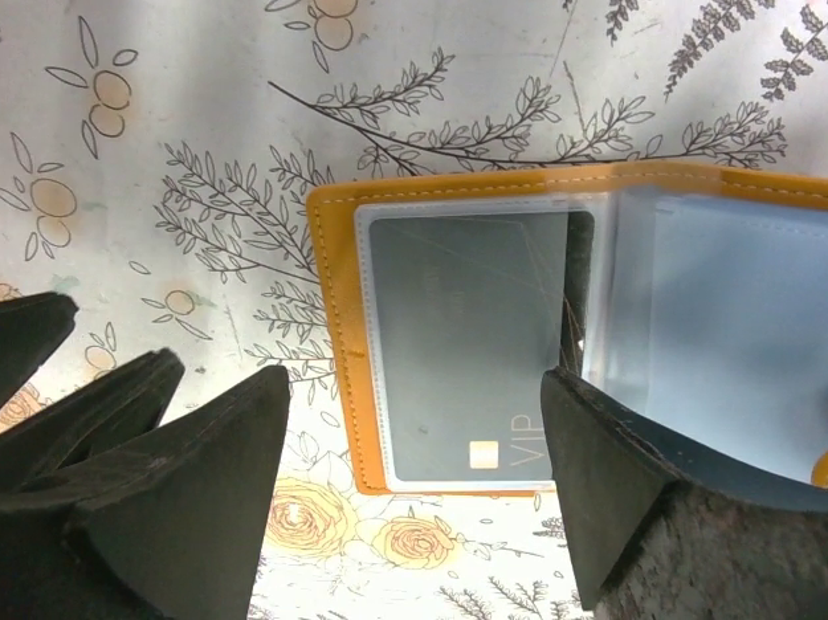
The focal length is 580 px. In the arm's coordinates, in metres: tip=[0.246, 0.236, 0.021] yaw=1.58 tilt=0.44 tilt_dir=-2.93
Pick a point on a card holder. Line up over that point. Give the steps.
Card holder: at (757, 292)
Going straight down, the gripper lands at: (417, 362)
Error right in the picture ≈ 0.074 m
Error up in the picture ≈ 0.031 m
Picture right, in the arm's axes = (cos(yaw), sin(yaw)) = (cos(1.58), sin(1.58)) = (-0.009, 1.000)
Picture up, in the arm's axes = (-sin(yaw), cos(yaw)) = (-1.000, -0.009)
Move = error right * picture right + error up * picture up = 0.074 * (-0.009, 1.000) + 0.031 * (-1.000, -0.009) = (-0.032, 0.074) m
Target = tip + move = (0.246, 0.236) + (-0.032, 0.074) = (0.214, 0.310) m
Length of the move = sqrt((-0.032)^2 + 0.074^2) = 0.081 m
Lined up to begin with (within 0.02 m)? 0.081 >= 0.02, so no
